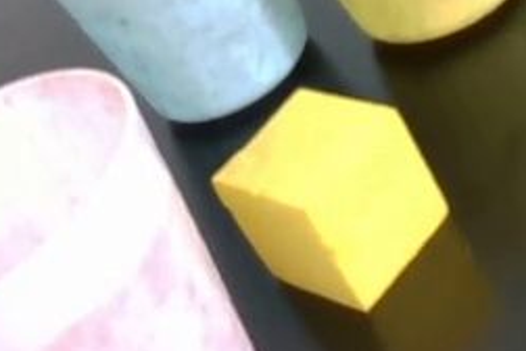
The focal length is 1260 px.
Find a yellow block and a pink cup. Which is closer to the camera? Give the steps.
Yellow block: pixel (330, 193), depth ≈ 29.1 cm
Pink cup: pixel (11, 287), depth ≈ 21.3 cm
Comparison: 21.3 < 29.1
Answer: pink cup
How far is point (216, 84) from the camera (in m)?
0.40
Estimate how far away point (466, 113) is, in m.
0.35
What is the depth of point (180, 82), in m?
0.40
